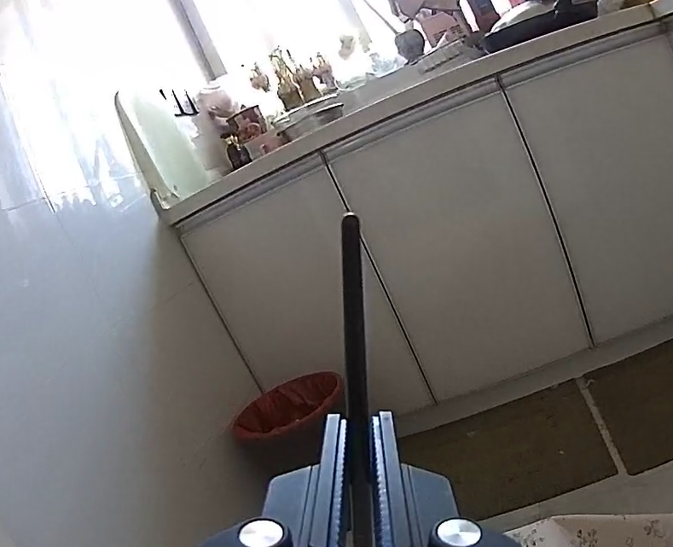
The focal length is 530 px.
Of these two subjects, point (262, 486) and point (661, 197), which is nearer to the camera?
point (661, 197)

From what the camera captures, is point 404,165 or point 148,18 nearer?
point 404,165

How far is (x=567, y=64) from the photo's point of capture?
95.4 cm

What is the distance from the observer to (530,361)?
3.845 ft

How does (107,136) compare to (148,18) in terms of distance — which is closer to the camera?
(107,136)

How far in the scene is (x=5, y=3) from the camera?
2.803ft

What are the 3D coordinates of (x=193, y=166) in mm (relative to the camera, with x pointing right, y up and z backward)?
(-391, 292, -1381)

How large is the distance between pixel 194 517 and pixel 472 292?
29.56 inches

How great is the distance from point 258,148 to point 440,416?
95.9cm

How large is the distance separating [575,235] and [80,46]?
1238mm

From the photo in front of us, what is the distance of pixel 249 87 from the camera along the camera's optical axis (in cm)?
167.9

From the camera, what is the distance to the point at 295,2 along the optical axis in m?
1.650

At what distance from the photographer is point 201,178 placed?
1401mm

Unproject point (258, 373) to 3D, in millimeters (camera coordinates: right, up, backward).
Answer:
(-197, -251, -1306)

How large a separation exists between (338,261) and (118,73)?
2.496ft

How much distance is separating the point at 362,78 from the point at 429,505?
1.676 meters

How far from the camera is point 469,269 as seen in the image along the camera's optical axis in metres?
1.127

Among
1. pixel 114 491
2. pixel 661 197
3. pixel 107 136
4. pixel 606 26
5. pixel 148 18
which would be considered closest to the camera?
pixel 114 491

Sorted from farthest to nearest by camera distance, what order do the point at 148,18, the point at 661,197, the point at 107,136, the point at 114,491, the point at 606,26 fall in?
1. the point at 148,18
2. the point at 107,136
3. the point at 661,197
4. the point at 606,26
5. the point at 114,491

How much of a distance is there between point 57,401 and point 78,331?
14.4cm

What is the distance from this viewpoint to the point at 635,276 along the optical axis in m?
1.061

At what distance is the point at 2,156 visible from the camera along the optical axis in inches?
30.42

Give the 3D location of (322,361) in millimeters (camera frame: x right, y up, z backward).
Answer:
(-34, -212, -1262)
